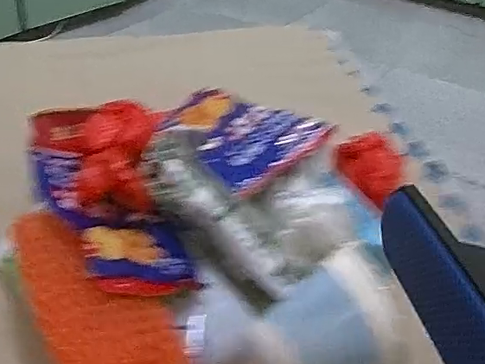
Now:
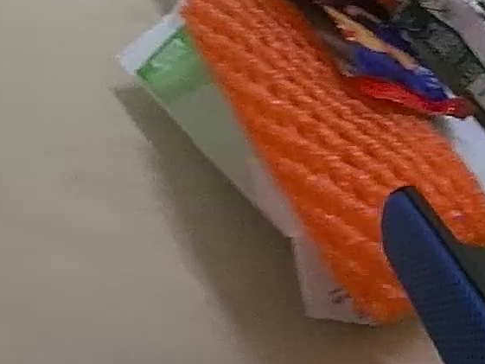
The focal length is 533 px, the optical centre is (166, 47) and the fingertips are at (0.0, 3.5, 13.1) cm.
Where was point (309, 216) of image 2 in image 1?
out of view
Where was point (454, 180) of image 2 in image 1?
[153, 338]
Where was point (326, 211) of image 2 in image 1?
out of view
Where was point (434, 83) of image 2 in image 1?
[173, 270]
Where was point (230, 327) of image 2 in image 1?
out of view
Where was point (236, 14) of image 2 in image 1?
[34, 236]
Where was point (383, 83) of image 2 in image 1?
[115, 280]
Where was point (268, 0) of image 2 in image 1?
[55, 227]
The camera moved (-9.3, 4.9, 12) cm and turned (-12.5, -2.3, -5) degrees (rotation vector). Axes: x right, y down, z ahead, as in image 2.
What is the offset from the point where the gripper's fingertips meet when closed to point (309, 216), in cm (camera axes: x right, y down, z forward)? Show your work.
In image 1: out of view, so can't triangulate
Depth: about 13.1 cm
Right of the camera: about 3.8 cm
Down from the camera: about 4.4 cm
Offset = (right, down, depth) - fingertips = (3.8, 4.4, 13.1) - (0.0, 3.5, 13.1) = (3.8, 0.9, 0.0) cm
Between the fingers? maybe
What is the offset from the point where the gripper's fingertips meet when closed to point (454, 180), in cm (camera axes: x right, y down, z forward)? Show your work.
In image 1: (153, 338)
Lens distortion: too large to triangulate
Depth: about 14.3 cm
Right of the camera: about 8.9 cm
Down from the camera: about 4.1 cm
Offset = (right, down, depth) - fingertips = (8.9, 4.1, 14.3) - (0.0, 3.5, 13.1) = (8.9, 0.6, 1.2) cm
Between the fingers? no
